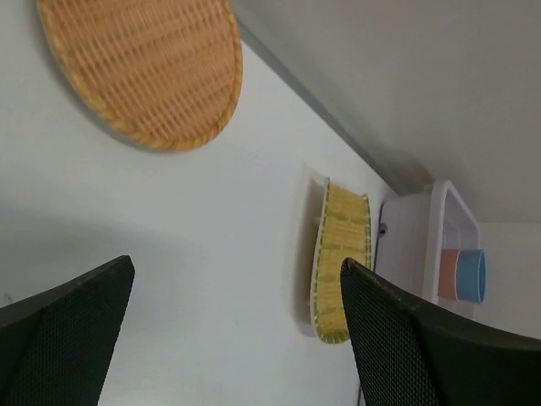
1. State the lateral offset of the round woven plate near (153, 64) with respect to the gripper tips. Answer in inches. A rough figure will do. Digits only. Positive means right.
-3
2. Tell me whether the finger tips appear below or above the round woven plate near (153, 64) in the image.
below
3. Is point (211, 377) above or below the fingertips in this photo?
below
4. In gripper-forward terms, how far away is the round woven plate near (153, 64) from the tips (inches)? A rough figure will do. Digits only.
7
